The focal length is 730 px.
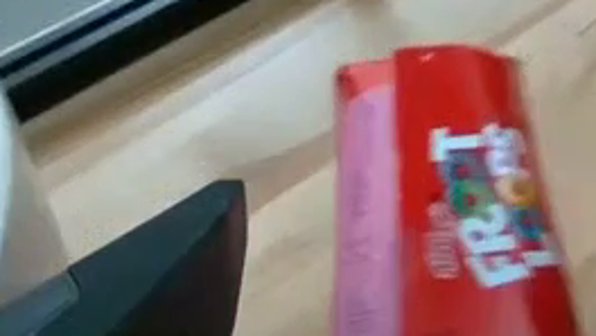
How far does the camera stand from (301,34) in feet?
1.050

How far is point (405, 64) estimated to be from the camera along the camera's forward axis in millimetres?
135

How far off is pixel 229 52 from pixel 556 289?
229mm

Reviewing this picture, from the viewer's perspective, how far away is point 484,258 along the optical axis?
0.111m

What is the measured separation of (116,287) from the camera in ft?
0.240

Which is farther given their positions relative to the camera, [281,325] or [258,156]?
[258,156]

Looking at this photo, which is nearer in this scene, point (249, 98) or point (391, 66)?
point (391, 66)

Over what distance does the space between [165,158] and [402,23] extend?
118 mm

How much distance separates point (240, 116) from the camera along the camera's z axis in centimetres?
29.8

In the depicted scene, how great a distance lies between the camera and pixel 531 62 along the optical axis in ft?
0.976

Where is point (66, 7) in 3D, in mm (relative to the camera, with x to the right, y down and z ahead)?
(-485, -342, 1575)

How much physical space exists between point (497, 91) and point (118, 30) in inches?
8.57

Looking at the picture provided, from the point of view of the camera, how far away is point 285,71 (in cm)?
31.0

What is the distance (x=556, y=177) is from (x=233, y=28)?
6.04 inches

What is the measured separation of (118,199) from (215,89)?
0.200 ft

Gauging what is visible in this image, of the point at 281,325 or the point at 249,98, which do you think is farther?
the point at 249,98

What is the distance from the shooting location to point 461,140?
0.405 feet

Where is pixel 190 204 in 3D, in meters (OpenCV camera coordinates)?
(-0.013, 0.004, 0.097)

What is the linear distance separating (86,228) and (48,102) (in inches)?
2.56

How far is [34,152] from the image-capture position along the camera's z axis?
0.297 meters

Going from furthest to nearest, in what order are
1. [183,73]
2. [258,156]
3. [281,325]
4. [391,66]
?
[183,73] → [258,156] → [281,325] → [391,66]

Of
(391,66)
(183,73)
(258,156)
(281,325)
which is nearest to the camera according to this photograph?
(391,66)

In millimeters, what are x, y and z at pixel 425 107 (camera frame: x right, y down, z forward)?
(23, -11, 128)
